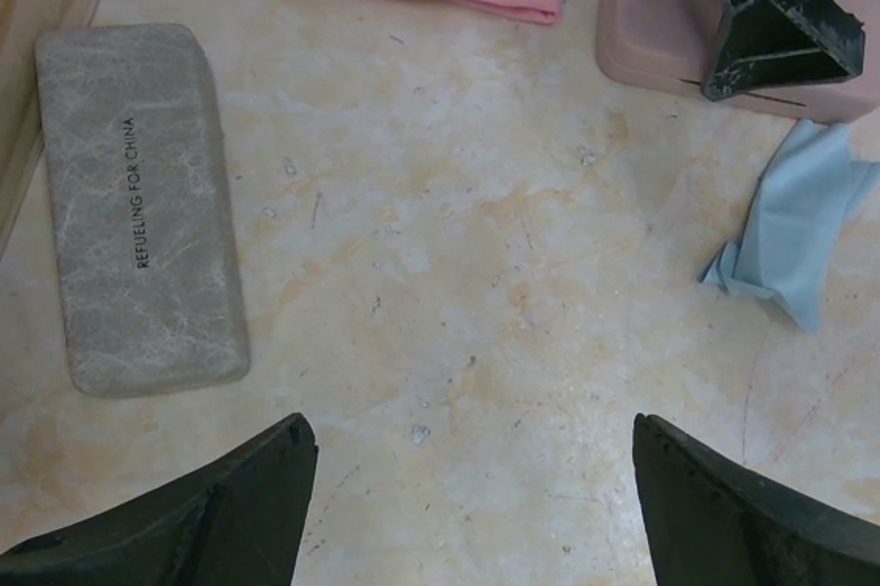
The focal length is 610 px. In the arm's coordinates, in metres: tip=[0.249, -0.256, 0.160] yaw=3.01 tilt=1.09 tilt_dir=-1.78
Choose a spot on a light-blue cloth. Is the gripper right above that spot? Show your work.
Light-blue cloth: pixel (813, 187)
Spot straight below the gripper: (433, 456)
Error right in the image ≈ 0.209 m
Error up in the image ≈ 0.149 m
Image right, in the arm's axes = (cos(yaw), sin(yaw)) = (cos(3.01), sin(3.01)) = (-0.991, 0.131)
Image up, in the arm's axes = (-sin(yaw), cos(yaw)) = (-0.131, -0.991)
Move = error right × image right + error up × image up = 0.209 × (-0.991, 0.131) + 0.149 × (-0.131, -0.991) = (-0.227, -0.120) m
New position = tip + move = (0.249, -0.256) + (-0.227, -0.120) = (0.022, -0.376) m
Distance to move = √((-0.227)² + (-0.120)²) = 0.257 m
Lined up (within 0.02 m)? 0.257 ≥ 0.02, so no
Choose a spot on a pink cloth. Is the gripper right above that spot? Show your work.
Pink cloth: pixel (533, 0)
Spot straight below the gripper: (433, 456)
Error right in the image ≈ 0.047 m
Error up in the image ≈ 0.234 m
Image right, in the arm's axes = (cos(yaw), sin(yaw)) = (cos(3.01), sin(3.01)) = (-0.991, 0.131)
Image up, in the arm's axes = (-sin(yaw), cos(yaw)) = (-0.131, -0.991)
Move = error right × image right + error up × image up = 0.047 × (-0.991, 0.131) + 0.234 × (-0.131, -0.991) = (-0.077, -0.226) m
New position = tip + move = (0.249, -0.256) + (-0.077, -0.226) = (0.172, -0.482) m
Distance to move = √((-0.077)² + (-0.226)²) = 0.239 m
Lined up (within 0.02 m)? 0.239 ≥ 0.02, so no
